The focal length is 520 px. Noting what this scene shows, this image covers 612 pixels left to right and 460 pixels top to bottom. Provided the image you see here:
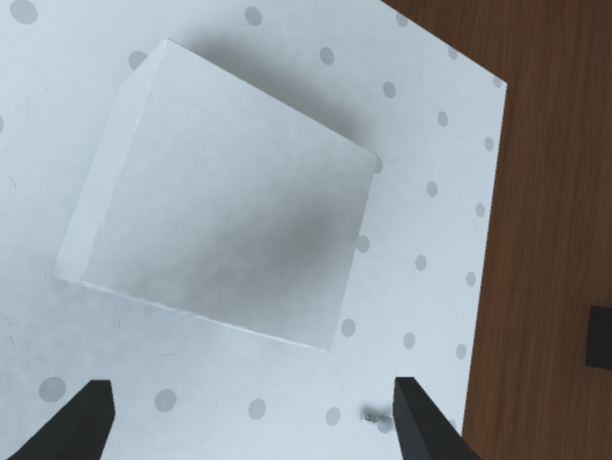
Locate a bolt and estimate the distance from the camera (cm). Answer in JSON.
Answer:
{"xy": [380, 422], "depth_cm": 35.9}

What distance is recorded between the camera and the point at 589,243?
2030 millimetres

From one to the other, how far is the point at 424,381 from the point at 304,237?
204 millimetres

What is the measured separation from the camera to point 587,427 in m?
1.96

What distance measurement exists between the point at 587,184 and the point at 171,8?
2095 millimetres

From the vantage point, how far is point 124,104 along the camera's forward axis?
0.809ft

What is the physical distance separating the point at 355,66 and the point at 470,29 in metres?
1.50

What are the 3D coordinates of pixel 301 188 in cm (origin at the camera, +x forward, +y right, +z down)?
(25.1, -0.2, -2.0)

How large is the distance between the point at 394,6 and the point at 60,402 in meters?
1.49

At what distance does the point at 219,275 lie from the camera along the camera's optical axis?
0.736 feet

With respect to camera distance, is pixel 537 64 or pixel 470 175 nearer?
pixel 470 175

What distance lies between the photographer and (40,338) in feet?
0.82

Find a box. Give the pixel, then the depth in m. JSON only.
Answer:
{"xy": [219, 203], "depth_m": 0.226}

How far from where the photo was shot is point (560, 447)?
186.0 centimetres

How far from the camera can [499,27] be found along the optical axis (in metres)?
1.78

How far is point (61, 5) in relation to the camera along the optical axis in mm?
263

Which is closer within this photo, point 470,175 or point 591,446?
point 470,175

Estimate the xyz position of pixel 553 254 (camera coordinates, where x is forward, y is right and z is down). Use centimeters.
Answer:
(189.2, 88.5, 8.9)
